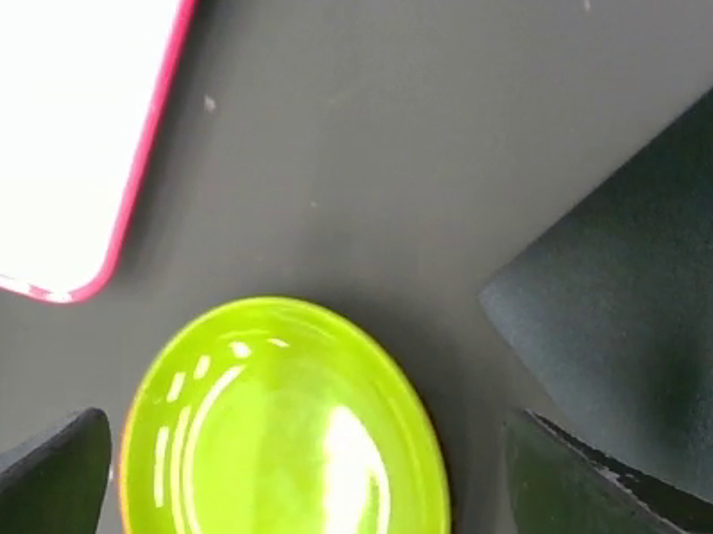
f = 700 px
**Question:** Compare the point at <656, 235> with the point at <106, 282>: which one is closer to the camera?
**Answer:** The point at <656, 235>

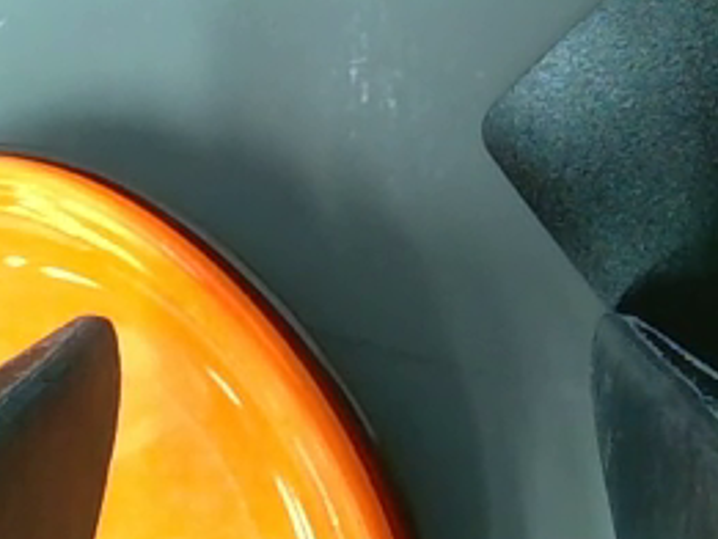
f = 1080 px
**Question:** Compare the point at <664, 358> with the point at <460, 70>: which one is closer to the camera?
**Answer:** The point at <664, 358>

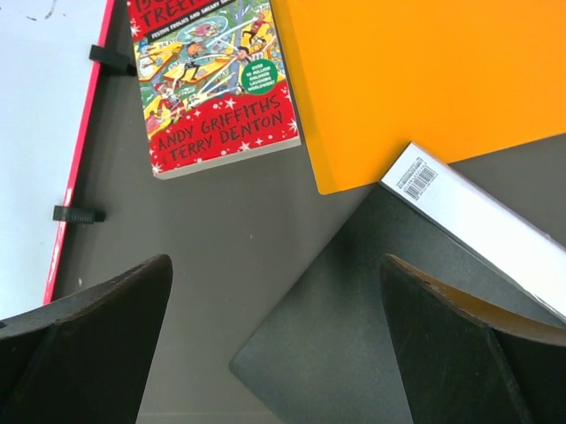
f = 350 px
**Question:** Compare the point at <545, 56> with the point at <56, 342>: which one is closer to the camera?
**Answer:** The point at <56, 342>

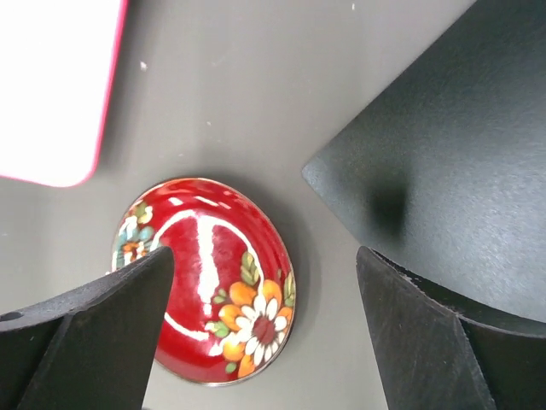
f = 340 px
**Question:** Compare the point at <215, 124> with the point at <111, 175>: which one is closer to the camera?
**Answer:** The point at <215, 124>

